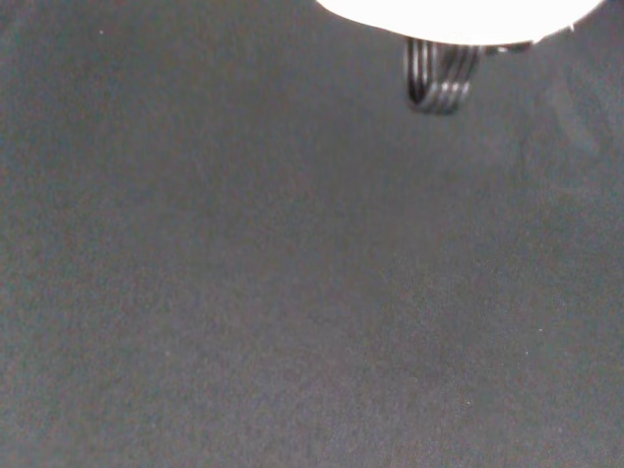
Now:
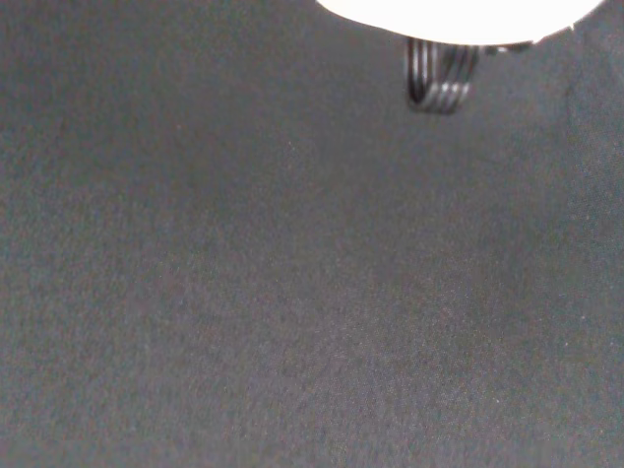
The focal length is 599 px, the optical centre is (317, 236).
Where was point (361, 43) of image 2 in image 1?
[351, 100]
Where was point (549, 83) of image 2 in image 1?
[507, 133]
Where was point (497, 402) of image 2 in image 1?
[468, 404]
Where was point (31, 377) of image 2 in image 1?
[66, 379]
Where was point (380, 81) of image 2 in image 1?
[367, 131]
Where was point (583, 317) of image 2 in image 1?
[540, 330]
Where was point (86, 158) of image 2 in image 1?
[121, 192]
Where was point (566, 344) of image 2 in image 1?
[526, 353]
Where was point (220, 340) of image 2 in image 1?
[230, 348]
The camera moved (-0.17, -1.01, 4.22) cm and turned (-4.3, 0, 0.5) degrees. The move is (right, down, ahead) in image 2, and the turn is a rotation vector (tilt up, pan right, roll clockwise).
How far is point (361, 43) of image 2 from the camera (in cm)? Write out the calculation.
Match in image 1: (351, 100)
Lens distortion: small
With the camera's turn undone = (351, 100) rotated by (4.3, 0, -0.5) degrees = (350, 52)
Shift in x = 350 − 361 = -11 px
Pixels from centre = 350 − 317 = 33 px
Depth = (focal length × move right − pixels from centre × move ahead) ÷ shift = (599 × (-0.17) − 33 × 4.22) ÷ (-11) = (-101.83 − 139.26) ÷ (-11) = -241.09 ÷ (-11) = 21.9 cm
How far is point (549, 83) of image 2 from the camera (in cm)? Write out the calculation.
Match in image 1: (507, 133)
Lens distortion: small
With the camera's turn undone = (507, 133) rotated by (4.3, 0, -0.5) degrees = (509, 84)
Shift in x = 509 − 549 = -40 px
Pixels from centre = 509 − 317 = 192 px
Depth = (focal length × move right − pixels from centre × move ahead) ÷ shift = (599 × (-0.17) − 192 × 4.22) ÷ (-40) = (-101.83 − 810.24) ÷ (-40) = -912.07 ÷ (-40) = 22.8 cm
